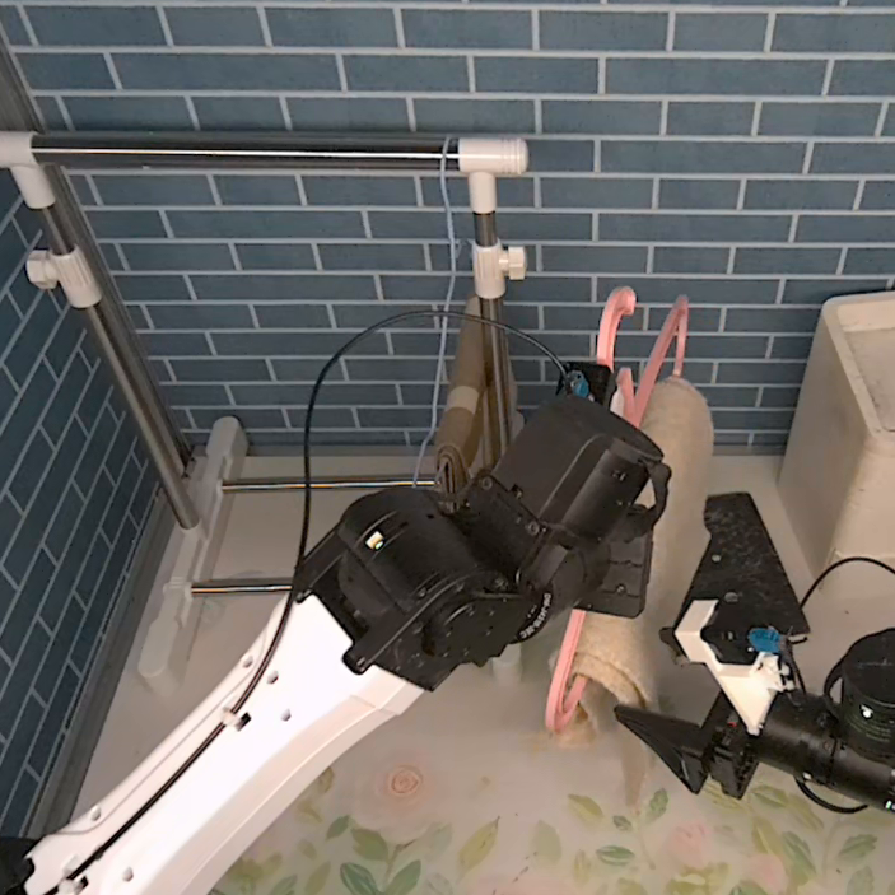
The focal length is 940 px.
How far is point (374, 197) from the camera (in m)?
0.993
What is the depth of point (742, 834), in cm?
90.7
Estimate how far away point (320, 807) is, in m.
0.922
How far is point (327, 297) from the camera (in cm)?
109.0
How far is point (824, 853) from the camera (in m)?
0.895
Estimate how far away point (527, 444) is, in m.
0.442
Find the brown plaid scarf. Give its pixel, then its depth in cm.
(486, 395), 93.9 cm
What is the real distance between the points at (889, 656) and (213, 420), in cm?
96.5
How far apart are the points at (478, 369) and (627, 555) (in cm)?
41.0
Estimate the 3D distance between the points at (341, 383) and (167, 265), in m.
0.236
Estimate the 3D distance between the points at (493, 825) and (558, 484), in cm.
57.7
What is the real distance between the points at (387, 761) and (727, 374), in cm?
61.7
